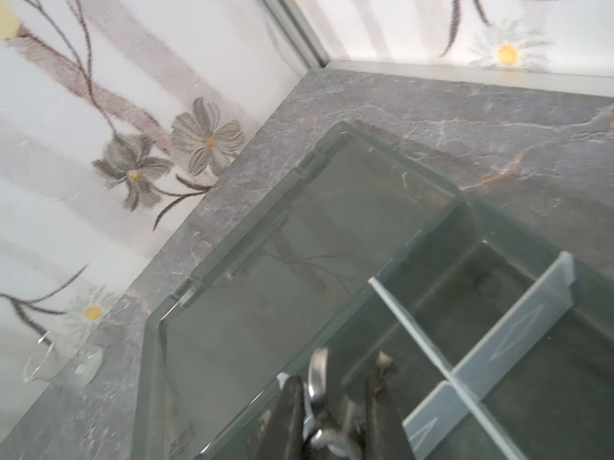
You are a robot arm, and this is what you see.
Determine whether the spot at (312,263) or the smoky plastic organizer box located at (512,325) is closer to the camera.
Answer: smoky plastic organizer box located at (512,325)
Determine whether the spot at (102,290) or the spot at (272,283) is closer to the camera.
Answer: spot at (272,283)
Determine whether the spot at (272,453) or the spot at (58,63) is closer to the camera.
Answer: spot at (272,453)
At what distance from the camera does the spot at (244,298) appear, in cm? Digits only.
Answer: 33.9
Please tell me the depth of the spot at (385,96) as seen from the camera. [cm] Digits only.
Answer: 37.5
